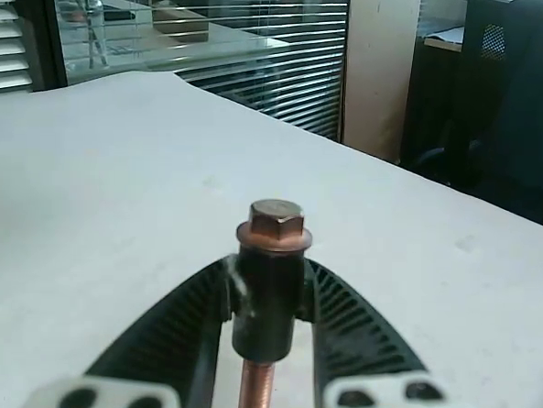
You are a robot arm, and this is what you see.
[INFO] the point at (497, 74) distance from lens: 47 centimeters
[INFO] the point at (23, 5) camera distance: 59 centimeters
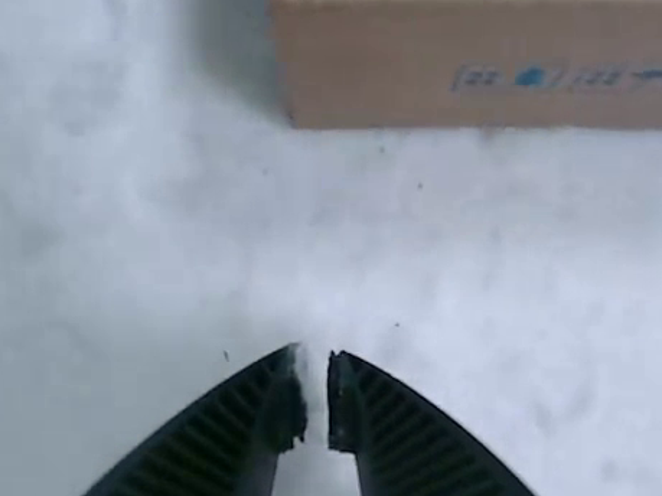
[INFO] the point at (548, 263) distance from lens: 15 centimeters
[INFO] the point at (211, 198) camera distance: 15 centimeters
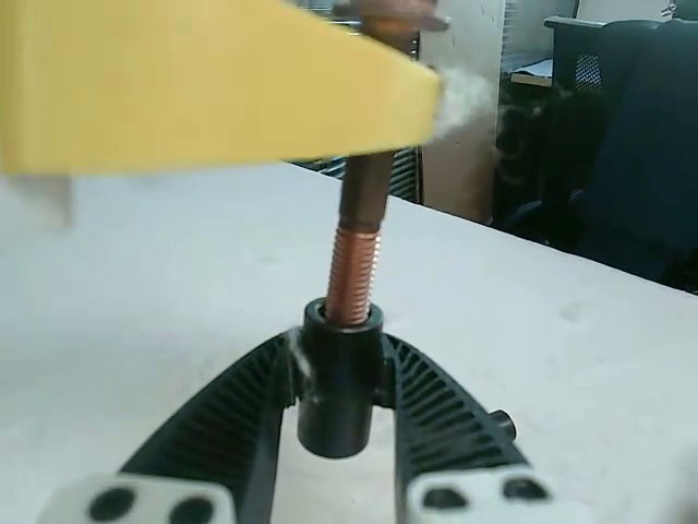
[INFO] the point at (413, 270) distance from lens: 42 centimeters
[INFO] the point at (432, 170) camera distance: 121 centimeters
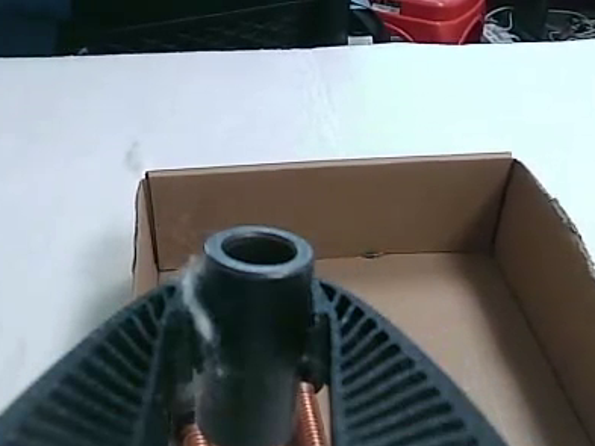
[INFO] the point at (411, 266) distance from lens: 29 centimeters
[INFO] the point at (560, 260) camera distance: 24 centimeters
